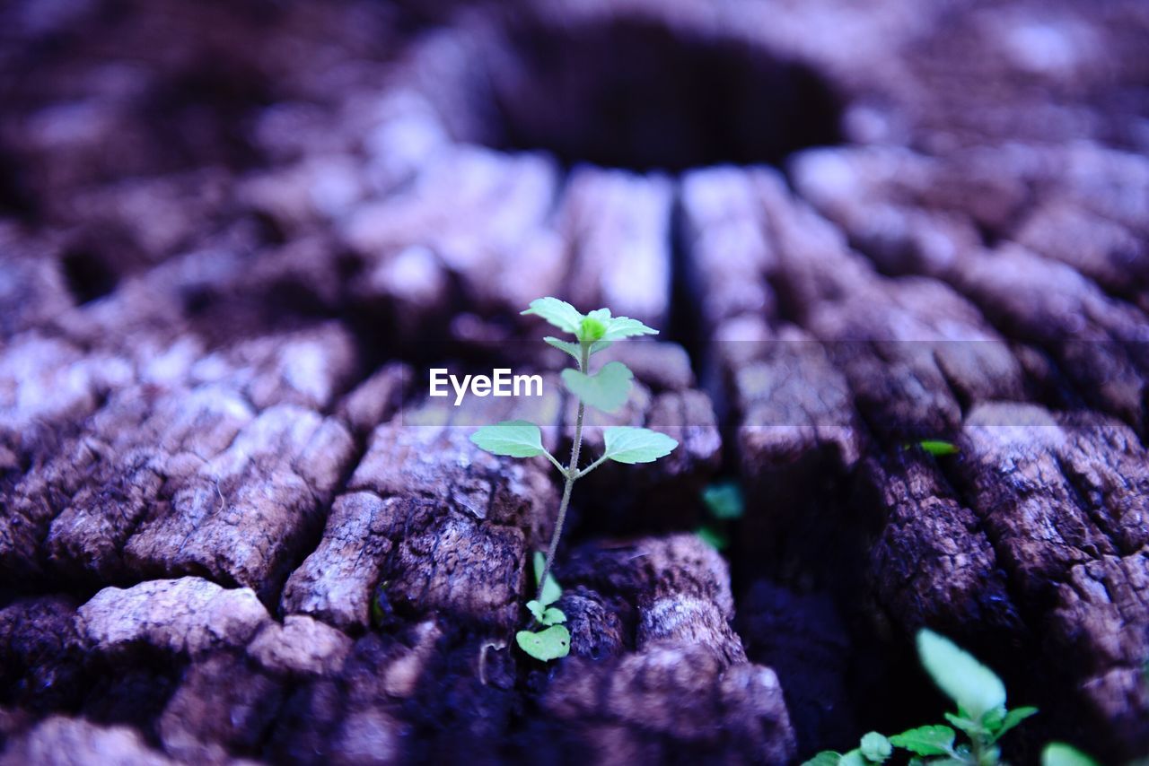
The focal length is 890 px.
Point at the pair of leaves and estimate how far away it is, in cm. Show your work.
Position in the image: (611, 437)
Edges: (471, 437), (676, 446)
Apparent span = √((676 − 471)² + (446 − 437)²) = 205 px
Real span ≈ 2.5 cm
Distance from the camera = focal length × real span ÷ apparent span = 890 × 2.5 ÷ 205 = 10.9 cm
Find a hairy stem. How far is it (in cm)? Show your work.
Position in the image: (569, 482)
Edges: (541, 601), (590, 346)
Apparent span = √((590 − 541)² + (601 − 346)²) = 260 px
Real span ≈ 3.2 cm
Distance from the camera = focal length × real span ÷ apparent span = 890 × 3.2 ÷ 260 = 11.0 cm
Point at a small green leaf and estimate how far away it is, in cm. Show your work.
Position in the image: (960, 674)
Edges: (918, 635), (1000, 707)
Apparent span = √((1000 − 918)² + (707 − 635)²) = 109 px
Real span ≈ 1.1 cm
Distance from the camera = focal length × real span ÷ apparent span = 890 × 1.1 ÷ 109 = 9.0 cm
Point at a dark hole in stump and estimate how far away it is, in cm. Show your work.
Position in the image: (652, 99)
Edges: (493, 85), (837, 113)
Apparent span = √((837 − 493)² + (113 − 85)²) = 345 px
Real span ≈ 8.5 cm
Distance from the camera = focal length × real span ÷ apparent span = 890 × 8.5 ÷ 345 = 21.9 cm
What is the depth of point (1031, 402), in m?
0.12
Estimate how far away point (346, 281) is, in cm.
14.3
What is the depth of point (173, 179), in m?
0.16
